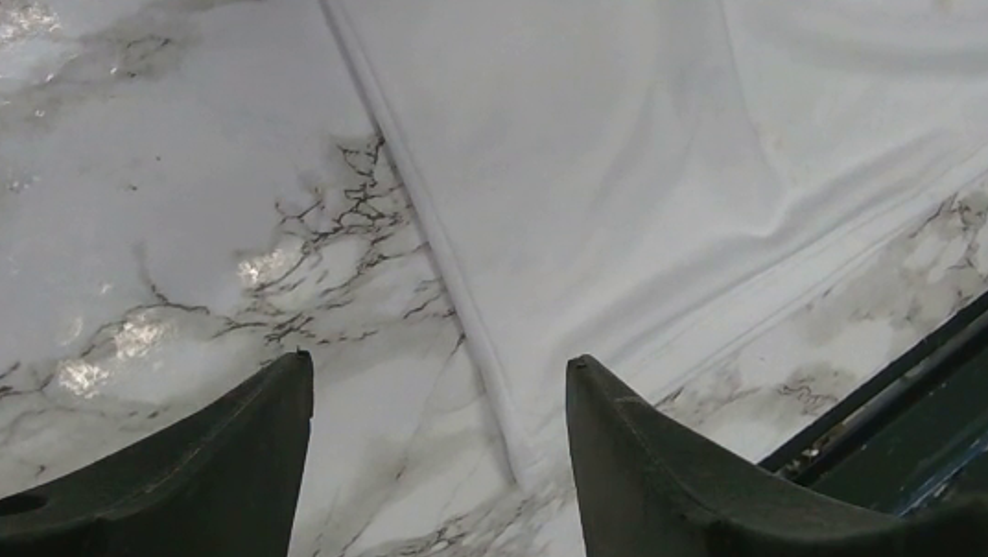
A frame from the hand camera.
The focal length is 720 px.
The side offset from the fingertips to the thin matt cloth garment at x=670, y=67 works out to 7.4 cm to the right.
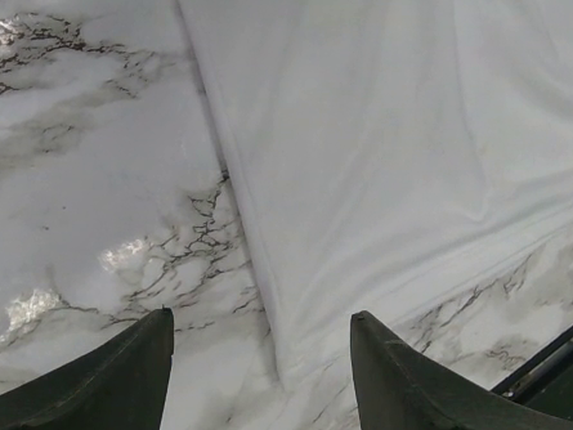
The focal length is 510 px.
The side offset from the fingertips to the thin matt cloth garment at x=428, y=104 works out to 7.8 cm to the right.
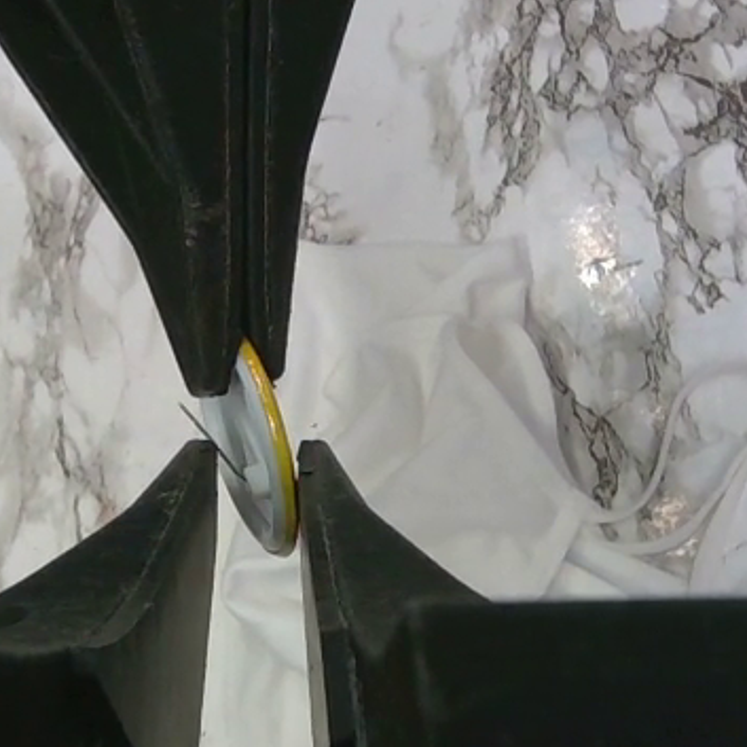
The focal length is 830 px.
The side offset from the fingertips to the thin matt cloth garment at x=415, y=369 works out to 5.7 cm to the right.
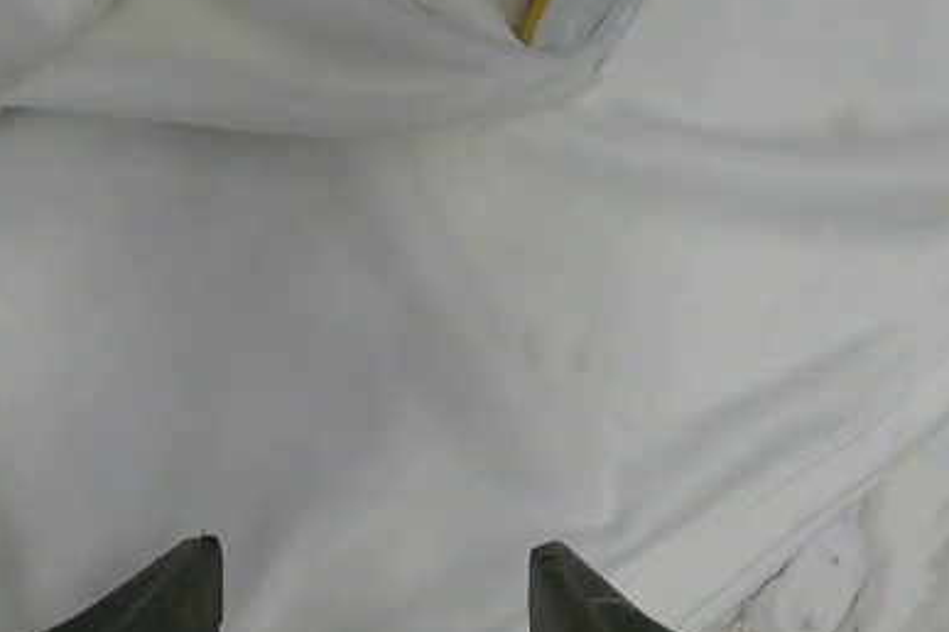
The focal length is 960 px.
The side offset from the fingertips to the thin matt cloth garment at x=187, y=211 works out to 3.6 cm to the left.
